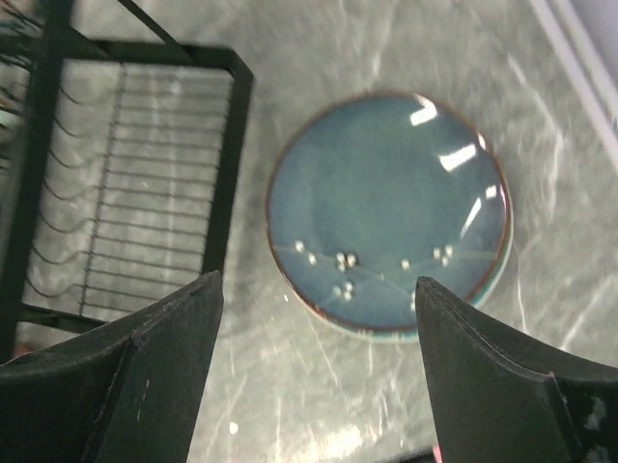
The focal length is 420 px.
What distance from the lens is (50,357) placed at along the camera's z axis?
0.078m

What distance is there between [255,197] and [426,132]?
183 mm

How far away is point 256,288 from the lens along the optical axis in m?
0.430

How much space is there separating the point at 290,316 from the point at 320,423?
106 mm

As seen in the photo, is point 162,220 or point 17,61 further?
point 17,61

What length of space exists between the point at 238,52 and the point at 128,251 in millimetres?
248

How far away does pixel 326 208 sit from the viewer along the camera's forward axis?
0.395 meters

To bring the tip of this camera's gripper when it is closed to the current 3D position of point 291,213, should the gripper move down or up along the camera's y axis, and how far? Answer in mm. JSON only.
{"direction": "up", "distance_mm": 35}

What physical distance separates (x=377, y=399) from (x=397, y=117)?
264 millimetres

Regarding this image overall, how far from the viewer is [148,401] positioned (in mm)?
93

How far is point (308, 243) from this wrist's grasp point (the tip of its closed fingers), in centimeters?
24.4

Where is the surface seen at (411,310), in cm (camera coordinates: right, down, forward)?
(9.0, 6.9, 36.1)

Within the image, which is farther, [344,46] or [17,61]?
[17,61]

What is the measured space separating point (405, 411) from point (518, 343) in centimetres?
34.0

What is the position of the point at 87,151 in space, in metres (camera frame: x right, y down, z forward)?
(-0.254, -0.092, 0.493)

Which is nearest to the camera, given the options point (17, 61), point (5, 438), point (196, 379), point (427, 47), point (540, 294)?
point (5, 438)

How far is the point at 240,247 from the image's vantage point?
438 mm

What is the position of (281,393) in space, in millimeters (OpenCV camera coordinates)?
(-27, 160, 416)

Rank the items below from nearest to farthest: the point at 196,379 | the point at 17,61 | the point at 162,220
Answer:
the point at 196,379 → the point at 162,220 → the point at 17,61

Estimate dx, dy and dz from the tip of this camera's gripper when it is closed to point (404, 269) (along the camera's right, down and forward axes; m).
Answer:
(0.083, 0.017, 0.226)

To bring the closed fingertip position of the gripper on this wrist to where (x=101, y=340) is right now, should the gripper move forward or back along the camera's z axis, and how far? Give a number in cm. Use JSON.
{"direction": "back", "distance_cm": 6.2}

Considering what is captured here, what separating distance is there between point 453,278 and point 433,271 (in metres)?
0.019

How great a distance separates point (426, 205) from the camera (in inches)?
14.76

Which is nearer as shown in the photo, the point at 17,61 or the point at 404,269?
the point at 404,269

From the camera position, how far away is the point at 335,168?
0.392 meters

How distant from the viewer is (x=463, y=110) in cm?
39.4

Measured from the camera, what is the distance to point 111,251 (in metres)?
0.475
